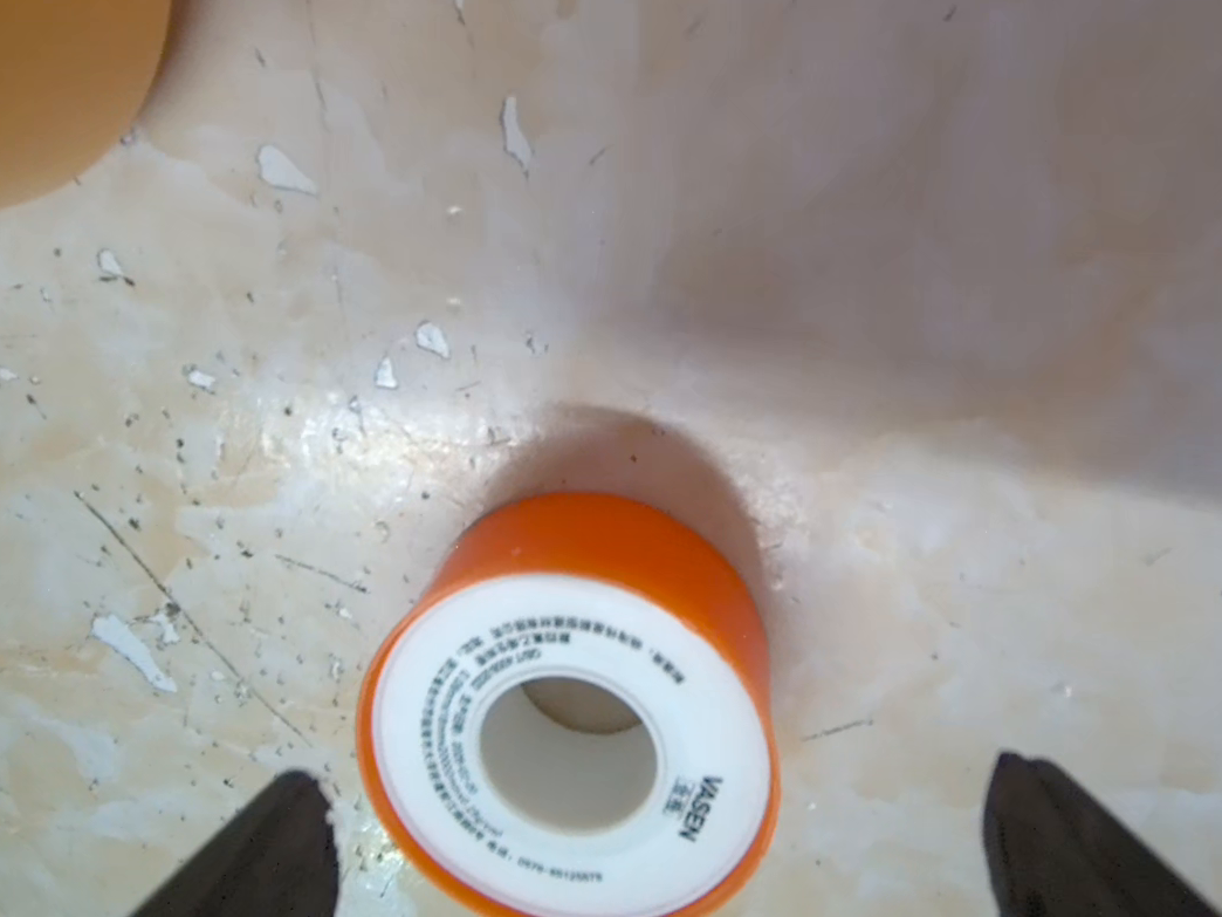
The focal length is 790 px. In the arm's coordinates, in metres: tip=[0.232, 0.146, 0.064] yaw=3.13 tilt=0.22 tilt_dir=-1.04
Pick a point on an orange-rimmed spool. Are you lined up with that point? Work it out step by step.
Orange-rimmed spool: pixel (576, 647)
Going straight down, the gripper lands at: (695, 646)
Offset right in the image ≈ -0.020 m
Offset up in the image ≈ -0.003 m
Image right, in the arm's axes = (cos(yaw), sin(yaw)) = (cos(3.13), sin(3.13)) = (-1.000, 0.012)
Image up, in the arm's axes = (-sin(yaw), cos(yaw)) = (-0.012, -1.000)
Move = offset right · image right + offset up · image up = -0.020 · (-1.000, 0.012) + (-0.003) · (-0.012, -1.000) = (0.020, 0.003) m
Target = tip + move = (0.232, 0.146) + (0.020, 0.003) = (0.252, 0.149) m
Length of the move = √(0.020² + 0.003²) = 0.02022 m
Lined up (within 0.02 m)? 0.02022 ≥ 0.02, so no
